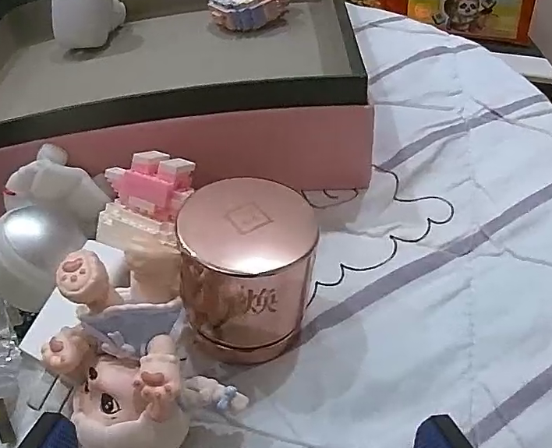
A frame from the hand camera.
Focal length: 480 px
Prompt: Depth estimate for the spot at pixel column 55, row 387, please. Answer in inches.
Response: 6.6 in.

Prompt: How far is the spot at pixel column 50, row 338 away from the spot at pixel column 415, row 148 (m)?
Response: 0.190 m.

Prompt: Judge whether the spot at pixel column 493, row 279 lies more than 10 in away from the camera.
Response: No.

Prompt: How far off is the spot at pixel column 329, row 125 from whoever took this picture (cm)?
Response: 19.6 cm.

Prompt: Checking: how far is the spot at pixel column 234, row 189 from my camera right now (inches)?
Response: 6.3 in.

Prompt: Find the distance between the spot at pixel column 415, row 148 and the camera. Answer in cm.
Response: 23.7 cm.

